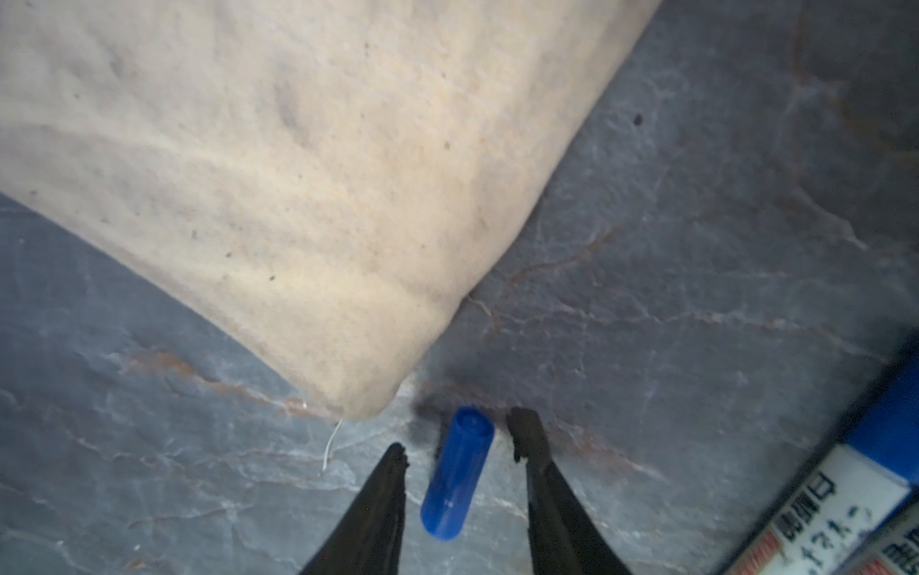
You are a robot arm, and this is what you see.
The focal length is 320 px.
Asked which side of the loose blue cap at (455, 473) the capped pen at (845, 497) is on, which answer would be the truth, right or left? Right.
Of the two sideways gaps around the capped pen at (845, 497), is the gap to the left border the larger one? Yes.
